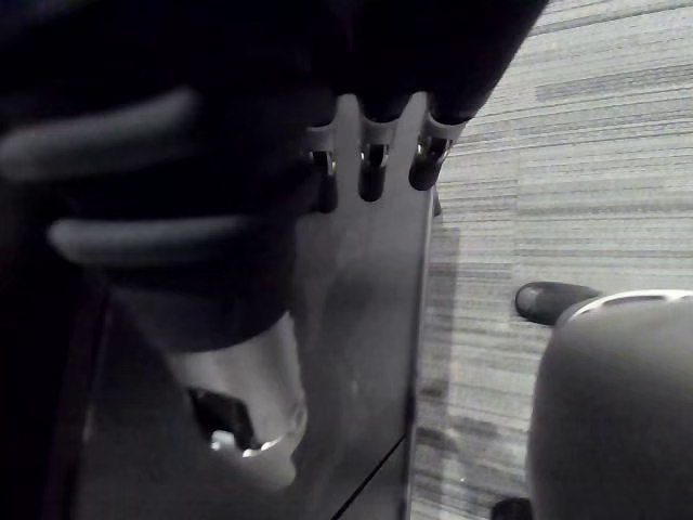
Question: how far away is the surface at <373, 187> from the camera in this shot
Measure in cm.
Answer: 14.9 cm

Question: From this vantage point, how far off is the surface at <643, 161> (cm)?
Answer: 51.9 cm

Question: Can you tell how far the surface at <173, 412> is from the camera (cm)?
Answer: 9.1 cm

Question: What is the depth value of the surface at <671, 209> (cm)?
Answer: 48.7 cm

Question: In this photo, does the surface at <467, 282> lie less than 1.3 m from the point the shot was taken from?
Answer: yes

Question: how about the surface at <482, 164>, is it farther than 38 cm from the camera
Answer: yes

